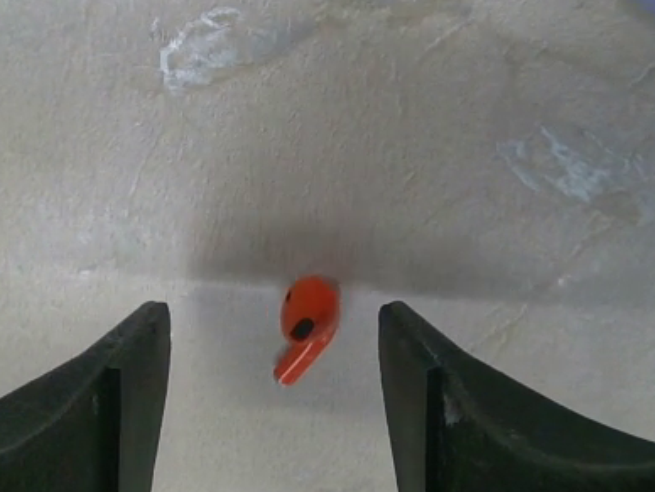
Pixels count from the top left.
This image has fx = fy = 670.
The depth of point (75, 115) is 14.3 cm.
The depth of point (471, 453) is 7.9 cm.
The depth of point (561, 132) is 14.3 cm.
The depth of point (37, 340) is 17.0 cm.
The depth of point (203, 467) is 18.9 cm.
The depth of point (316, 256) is 15.8 cm.
